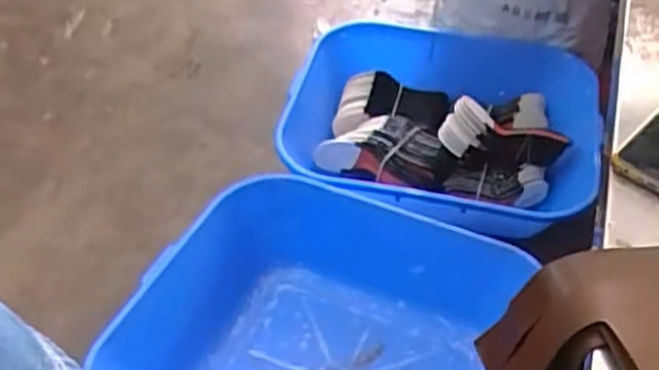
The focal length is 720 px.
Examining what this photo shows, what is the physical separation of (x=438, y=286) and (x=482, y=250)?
0.112 metres

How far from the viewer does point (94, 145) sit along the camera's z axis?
1.535m

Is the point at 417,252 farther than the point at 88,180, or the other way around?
the point at 88,180

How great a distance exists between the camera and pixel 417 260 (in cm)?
124.3

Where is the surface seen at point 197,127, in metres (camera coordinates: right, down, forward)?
(-0.272, -0.120, 1.606)

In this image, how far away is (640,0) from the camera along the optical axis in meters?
0.680

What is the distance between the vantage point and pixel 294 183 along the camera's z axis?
1.284m

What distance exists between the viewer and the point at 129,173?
142.5 cm

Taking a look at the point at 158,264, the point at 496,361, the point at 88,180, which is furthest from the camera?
the point at 88,180

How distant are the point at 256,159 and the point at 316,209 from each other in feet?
1.113

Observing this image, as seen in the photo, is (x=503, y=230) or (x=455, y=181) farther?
(x=455, y=181)

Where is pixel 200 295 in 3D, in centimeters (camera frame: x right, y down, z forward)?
(-21.3, 19.2, 126.8)

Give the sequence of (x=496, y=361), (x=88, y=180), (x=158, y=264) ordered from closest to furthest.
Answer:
(x=496, y=361), (x=158, y=264), (x=88, y=180)

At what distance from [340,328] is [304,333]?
74 millimetres

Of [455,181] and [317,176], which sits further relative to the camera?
[455,181]

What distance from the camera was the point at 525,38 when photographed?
155.4cm

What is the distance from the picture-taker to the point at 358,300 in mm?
1300

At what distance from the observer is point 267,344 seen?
124.5 cm

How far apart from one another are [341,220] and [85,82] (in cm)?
77.2

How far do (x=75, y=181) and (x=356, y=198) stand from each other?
57.2 cm

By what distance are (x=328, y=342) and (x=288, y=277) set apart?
140 mm

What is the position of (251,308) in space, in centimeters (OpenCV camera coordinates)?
(-13.3, 22.3, 130.2)

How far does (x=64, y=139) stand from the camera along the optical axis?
160.9 centimetres
